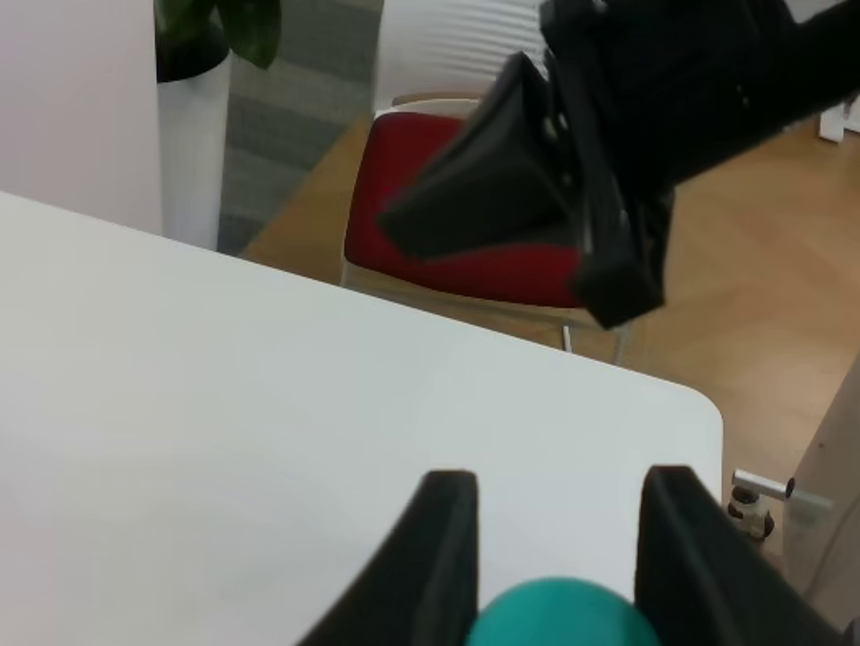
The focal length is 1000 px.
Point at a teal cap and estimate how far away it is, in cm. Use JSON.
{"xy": [564, 643], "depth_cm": 10.3}
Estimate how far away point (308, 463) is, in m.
0.528
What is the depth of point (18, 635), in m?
0.422
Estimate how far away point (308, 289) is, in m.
0.646
